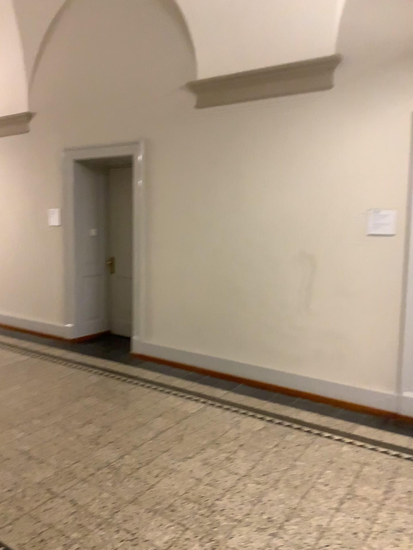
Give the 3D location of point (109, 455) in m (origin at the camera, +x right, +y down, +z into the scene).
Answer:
(-0.64, 1.25, 3.06)

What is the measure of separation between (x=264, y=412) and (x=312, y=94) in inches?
110

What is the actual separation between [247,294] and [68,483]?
7.98 ft

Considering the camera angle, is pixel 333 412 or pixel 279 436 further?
pixel 333 412

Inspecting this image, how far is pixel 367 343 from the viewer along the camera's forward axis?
3.92m

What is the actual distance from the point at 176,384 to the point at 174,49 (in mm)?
3496

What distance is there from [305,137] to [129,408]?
9.27 feet

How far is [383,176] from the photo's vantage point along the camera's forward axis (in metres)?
3.74

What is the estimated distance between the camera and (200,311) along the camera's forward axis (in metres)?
4.91

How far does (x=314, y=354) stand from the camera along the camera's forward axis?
421cm

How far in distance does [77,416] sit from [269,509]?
1.77 m

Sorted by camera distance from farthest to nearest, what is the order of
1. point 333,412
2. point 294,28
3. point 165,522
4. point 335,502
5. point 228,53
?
point 228,53 > point 294,28 > point 333,412 > point 335,502 > point 165,522

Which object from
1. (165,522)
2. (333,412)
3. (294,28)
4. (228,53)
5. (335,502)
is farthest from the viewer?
(228,53)

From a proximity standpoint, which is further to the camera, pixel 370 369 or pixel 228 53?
pixel 228 53

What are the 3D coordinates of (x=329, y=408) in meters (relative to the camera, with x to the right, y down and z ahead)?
(1.05, 1.19, 3.88)

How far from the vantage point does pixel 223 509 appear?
2.52 meters

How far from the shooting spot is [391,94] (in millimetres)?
3658

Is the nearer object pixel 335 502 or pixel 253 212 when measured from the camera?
pixel 335 502

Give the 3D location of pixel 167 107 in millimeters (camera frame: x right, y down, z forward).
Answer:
(-410, -1751, 4938)

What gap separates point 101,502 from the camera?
256cm

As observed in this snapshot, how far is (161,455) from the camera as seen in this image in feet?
10.0

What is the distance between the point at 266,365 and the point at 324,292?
97 centimetres

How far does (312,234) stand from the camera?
13.6ft
